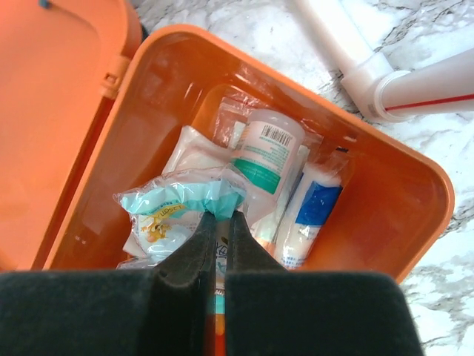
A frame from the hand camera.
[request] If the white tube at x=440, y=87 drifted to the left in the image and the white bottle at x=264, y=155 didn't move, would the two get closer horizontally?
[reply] yes
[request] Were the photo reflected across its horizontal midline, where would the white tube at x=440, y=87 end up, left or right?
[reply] right
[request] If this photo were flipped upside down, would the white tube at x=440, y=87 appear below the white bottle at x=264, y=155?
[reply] yes
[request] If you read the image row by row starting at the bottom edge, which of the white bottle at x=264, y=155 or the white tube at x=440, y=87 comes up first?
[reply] the white bottle
